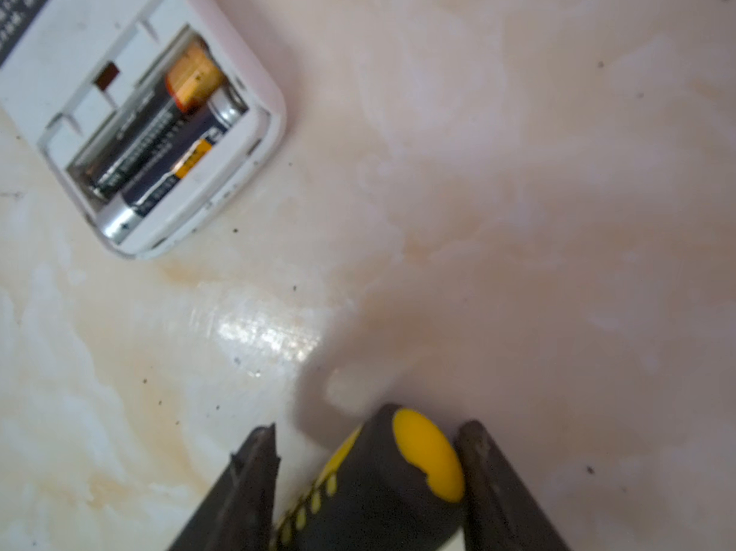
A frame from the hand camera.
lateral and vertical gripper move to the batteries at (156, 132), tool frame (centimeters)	left 4.4, then up 6.3
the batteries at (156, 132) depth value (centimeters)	8.9
